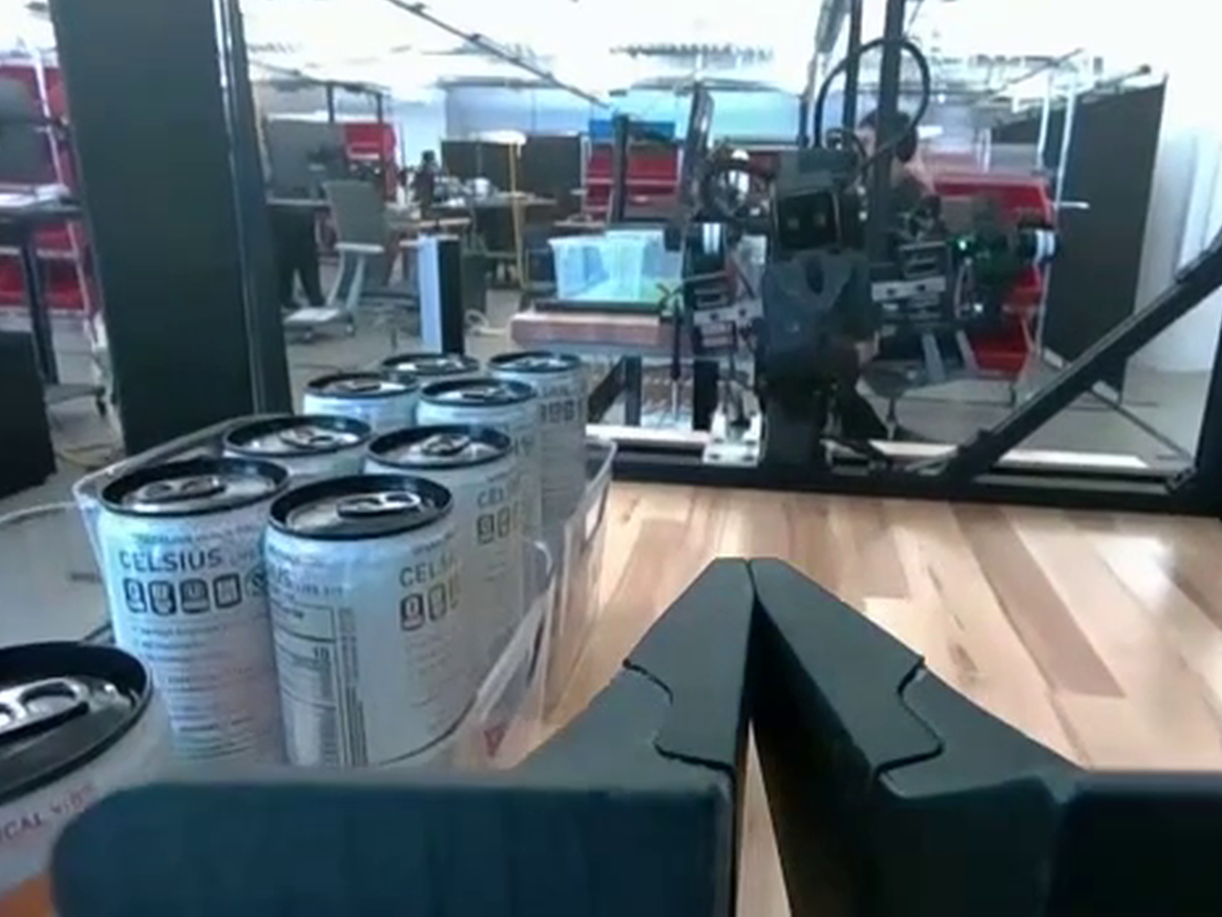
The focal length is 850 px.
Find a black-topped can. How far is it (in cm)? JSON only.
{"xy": [361, 545], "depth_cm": 23.8}
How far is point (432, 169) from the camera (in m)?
4.136
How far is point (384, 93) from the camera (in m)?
4.124
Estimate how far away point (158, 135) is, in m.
2.248
